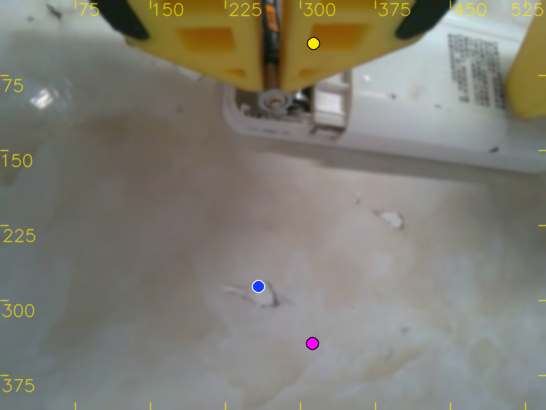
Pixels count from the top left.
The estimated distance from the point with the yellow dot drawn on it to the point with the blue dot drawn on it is 66 mm.
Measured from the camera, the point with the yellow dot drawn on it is 69 mm away.
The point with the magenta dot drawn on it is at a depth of 100 mm.
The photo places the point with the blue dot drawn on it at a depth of 99 mm.
